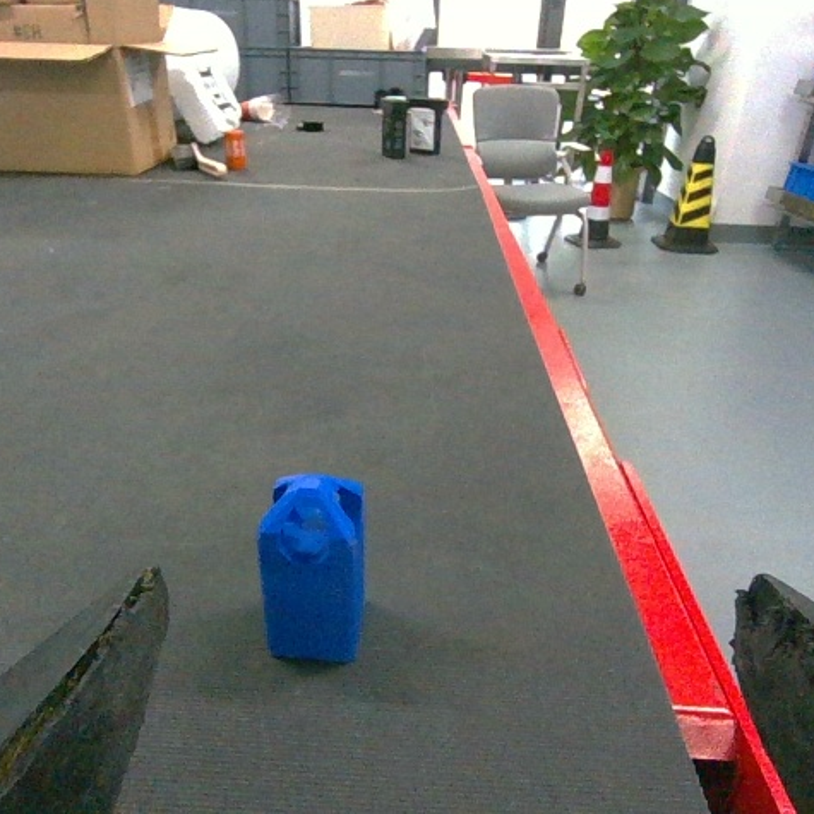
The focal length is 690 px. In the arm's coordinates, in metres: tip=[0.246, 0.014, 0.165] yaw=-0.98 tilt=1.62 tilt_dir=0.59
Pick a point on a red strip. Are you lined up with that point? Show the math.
Red strip: at (628, 559)
Spot straight below the gripper: below the picture
Error right in the picture ≈ 0.145 m
Error up in the picture ≈ 0.266 m
Picture right, in the arm's axes = (cos(yaw), sin(yaw)) = (cos(-0.98), sin(-0.98)) = (0.557, -0.830)
Picture up, in the arm's axes = (-sin(yaw), cos(yaw)) = (0.830, 0.557)
Move = error right · picture right + error up · picture up = 0.145 · (0.557, -0.830) + 0.266 · (0.830, 0.557) = (0.302, 0.028) m
New position = tip + move = (0.246, 0.014) + (0.302, 0.028) = (0.548, 0.042) m
Length of the move = √(0.302² + 0.028²) = 0.303 m
Lined up (within 0.02 m)? 0.303 ≥ 0.02, so no
